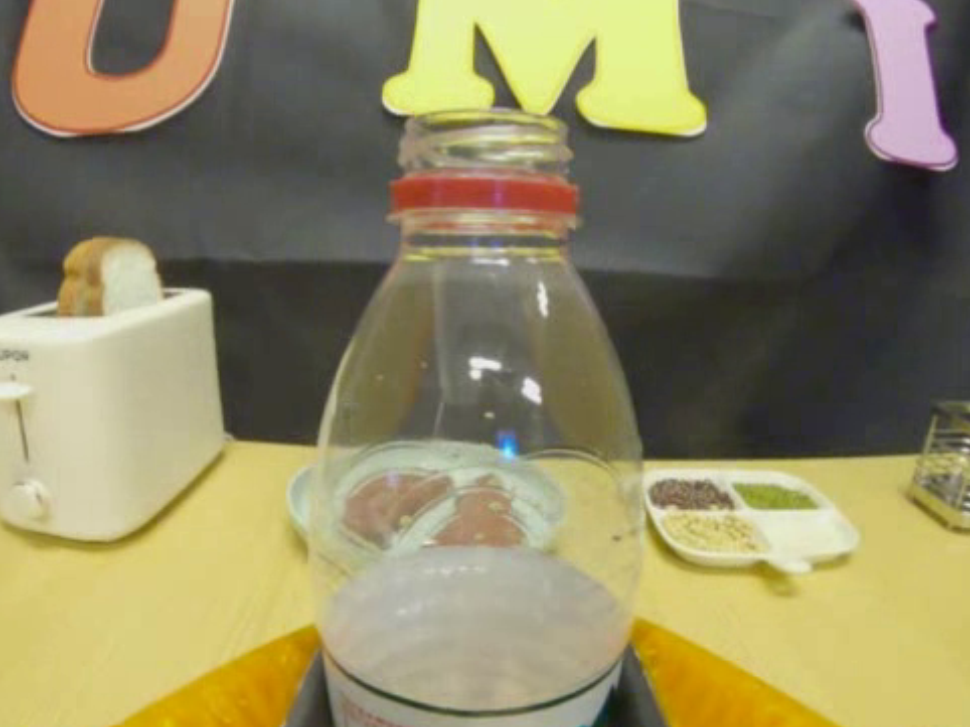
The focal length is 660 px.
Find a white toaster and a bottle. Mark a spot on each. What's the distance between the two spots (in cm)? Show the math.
White toaster: pixel (93, 381), depth ≈ 35.7 cm
Bottle: pixel (477, 472), depth ≈ 9.8 cm
Difference across the image ≈ 22.7 cm
Depth difference = 35.7 - 9.8 = 25.9 cm
Total distance = √(difference across the image² + depth difference²) = √(22.7² + 25.9²) = 34.4 cm
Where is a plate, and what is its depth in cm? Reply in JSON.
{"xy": [737, 518], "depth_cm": 47.2}
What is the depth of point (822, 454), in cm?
72.3
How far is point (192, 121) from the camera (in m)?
0.584
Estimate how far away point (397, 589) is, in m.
0.099
